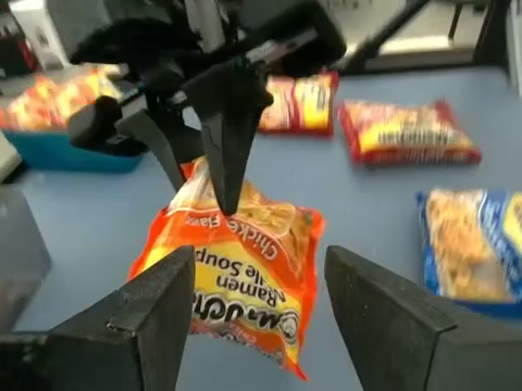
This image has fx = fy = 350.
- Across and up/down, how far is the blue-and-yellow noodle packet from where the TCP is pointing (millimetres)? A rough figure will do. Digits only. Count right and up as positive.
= [191, -82]
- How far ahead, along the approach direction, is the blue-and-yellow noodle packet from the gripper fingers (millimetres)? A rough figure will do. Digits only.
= 132
